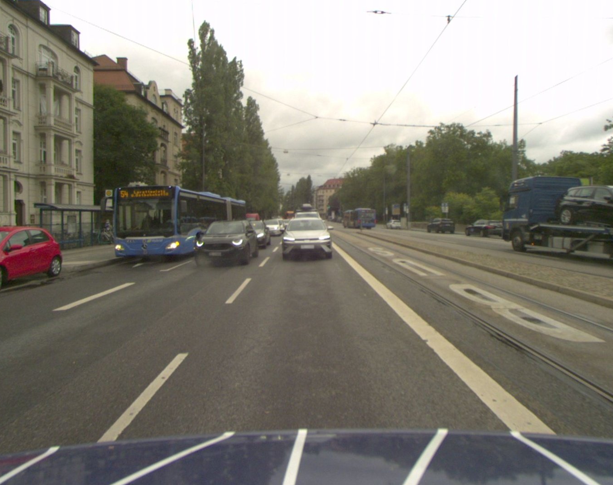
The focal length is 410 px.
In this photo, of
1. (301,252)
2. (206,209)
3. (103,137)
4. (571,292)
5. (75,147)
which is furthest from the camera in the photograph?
(103,137)

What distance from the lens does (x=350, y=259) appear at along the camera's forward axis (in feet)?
50.2

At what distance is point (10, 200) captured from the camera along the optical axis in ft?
87.9

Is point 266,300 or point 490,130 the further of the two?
point 490,130

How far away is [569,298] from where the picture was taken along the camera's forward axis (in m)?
7.59

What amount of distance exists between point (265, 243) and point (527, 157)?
66.6m

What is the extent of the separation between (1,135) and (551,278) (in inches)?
1285

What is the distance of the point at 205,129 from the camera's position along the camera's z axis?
48.9 metres

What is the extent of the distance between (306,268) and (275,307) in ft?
18.2

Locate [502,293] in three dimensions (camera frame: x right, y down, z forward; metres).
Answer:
(4.10, 1.04, 8.79)

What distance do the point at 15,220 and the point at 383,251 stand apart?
79.9 ft

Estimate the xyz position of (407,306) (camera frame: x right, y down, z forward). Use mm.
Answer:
(1801, 1134, 7489)

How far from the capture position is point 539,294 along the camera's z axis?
840 centimetres

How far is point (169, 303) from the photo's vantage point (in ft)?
27.7

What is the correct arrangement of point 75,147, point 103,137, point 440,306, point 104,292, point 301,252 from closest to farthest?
1. point 440,306
2. point 104,292
3. point 301,252
4. point 75,147
5. point 103,137

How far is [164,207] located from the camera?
15549 mm

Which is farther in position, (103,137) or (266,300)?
(103,137)

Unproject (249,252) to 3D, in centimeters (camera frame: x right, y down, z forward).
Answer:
(-196, 34, 1419)

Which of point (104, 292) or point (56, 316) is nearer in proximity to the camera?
point (56, 316)

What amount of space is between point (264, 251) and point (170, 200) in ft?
19.7

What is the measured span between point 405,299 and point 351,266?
528cm

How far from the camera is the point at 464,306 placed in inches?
289

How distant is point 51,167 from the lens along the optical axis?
3108 cm
